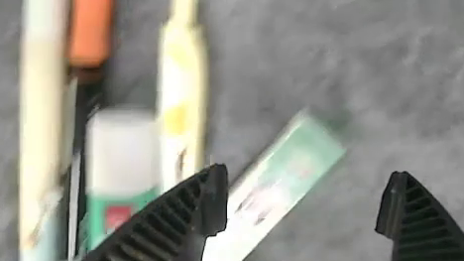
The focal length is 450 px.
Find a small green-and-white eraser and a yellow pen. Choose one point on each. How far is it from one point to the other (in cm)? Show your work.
Small green-and-white eraser: pixel (273, 181), depth ≈ 13.4 cm
Yellow pen: pixel (182, 83), depth ≈ 13.3 cm
Gap in the image plane ≈ 4.0 cm
Depth gap = 13.4 - 13.3 = 0.1 cm
Straight-line distance = √(gap in the image plane² + depth gap²) = √(4.0² + 0.1²) = 4.0 cm
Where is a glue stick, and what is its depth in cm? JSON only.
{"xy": [123, 164], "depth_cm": 13.3}
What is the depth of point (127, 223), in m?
0.10
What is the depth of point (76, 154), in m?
0.15
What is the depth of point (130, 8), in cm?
13.8
